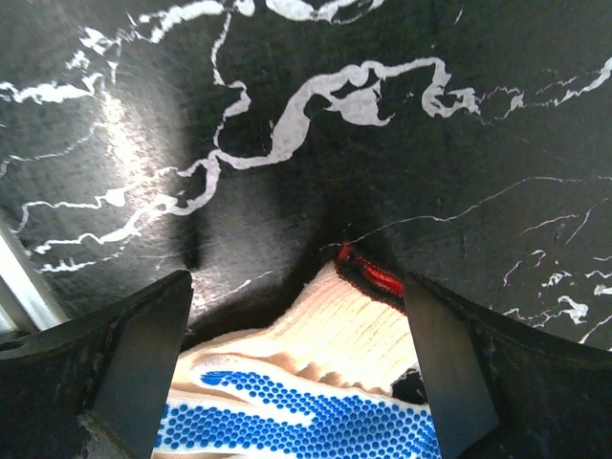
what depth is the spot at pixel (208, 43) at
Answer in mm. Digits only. 126
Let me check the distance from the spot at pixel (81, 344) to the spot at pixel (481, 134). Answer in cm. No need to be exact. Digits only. 15
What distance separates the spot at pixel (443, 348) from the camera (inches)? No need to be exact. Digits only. 4
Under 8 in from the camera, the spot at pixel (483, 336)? yes
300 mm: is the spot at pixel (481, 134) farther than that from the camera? no
